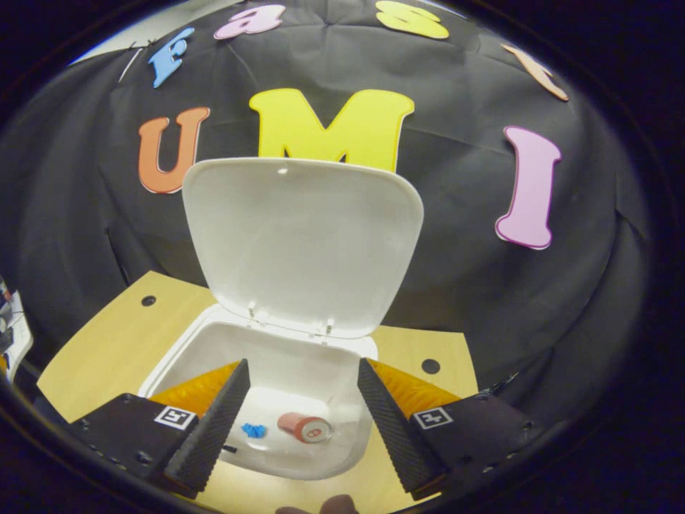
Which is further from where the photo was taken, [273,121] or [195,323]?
[273,121]

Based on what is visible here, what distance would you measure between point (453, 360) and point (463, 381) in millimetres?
75

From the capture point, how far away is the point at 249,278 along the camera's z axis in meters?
0.20

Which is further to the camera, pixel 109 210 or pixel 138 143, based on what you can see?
pixel 109 210

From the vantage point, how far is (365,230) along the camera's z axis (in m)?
0.16

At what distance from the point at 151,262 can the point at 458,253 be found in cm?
95.9

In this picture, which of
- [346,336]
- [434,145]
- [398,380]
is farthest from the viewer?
[434,145]

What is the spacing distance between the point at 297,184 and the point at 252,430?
0.37m

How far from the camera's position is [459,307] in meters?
0.54

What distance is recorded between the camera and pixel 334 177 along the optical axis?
13.6 centimetres

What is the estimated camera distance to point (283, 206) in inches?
5.97

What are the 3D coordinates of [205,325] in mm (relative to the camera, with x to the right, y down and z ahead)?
(-139, 78, 200)

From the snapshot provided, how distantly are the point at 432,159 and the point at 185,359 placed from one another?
0.51 meters

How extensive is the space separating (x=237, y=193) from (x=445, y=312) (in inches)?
22.38

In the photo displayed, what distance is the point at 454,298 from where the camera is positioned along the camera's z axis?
523mm

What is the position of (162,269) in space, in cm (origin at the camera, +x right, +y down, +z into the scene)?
(-63.4, 3.4, 65.2)

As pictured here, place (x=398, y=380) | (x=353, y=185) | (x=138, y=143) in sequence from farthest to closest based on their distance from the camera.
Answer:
(x=138, y=143), (x=353, y=185), (x=398, y=380)

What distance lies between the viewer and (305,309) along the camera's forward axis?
0.704 feet

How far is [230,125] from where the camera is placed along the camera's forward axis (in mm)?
419

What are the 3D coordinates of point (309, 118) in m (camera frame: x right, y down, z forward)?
(-0.050, -0.321, 0.394)

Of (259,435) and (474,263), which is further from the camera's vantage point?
(474,263)

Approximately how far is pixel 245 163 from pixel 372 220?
9.2 centimetres

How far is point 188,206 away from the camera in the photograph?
15.1 centimetres
